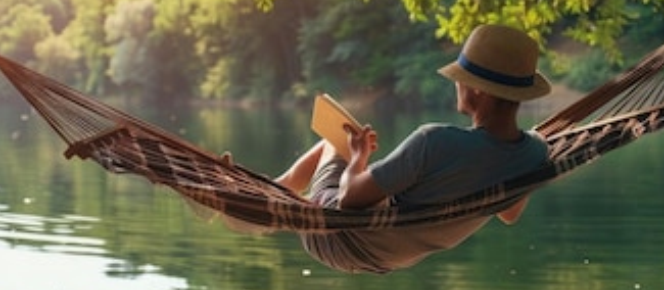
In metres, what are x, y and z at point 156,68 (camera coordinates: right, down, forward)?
(-6.06, -2.64, 46.49)

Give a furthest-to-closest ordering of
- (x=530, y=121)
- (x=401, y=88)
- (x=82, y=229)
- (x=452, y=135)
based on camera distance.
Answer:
1. (x=401, y=88)
2. (x=530, y=121)
3. (x=82, y=229)
4. (x=452, y=135)

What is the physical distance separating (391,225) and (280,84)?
3915cm

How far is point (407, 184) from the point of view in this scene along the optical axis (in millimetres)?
3651

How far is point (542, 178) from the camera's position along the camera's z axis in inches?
146

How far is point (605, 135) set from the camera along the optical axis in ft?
13.4

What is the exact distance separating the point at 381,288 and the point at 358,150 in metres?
5.19

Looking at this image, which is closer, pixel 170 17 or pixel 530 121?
pixel 530 121

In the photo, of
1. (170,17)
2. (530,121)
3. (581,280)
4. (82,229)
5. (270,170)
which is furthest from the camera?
(170,17)

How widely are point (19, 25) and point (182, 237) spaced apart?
2170 inches

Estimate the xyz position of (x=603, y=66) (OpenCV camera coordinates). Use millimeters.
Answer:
(6643, -1936, 33796)

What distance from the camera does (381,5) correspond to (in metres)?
38.7

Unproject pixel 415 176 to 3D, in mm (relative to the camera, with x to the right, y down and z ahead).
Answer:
(222, 84, 3650)

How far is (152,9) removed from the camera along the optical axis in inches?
1898

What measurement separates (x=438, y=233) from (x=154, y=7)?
45066 mm

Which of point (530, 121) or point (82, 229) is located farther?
point (530, 121)

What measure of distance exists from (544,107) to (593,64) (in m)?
1.75

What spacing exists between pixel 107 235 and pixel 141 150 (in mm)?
7987

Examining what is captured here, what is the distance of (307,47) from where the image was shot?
39.5 metres

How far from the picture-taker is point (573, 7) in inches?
304

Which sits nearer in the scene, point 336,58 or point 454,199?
point 454,199

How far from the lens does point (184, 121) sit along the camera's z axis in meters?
34.0

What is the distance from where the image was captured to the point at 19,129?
33884 millimetres
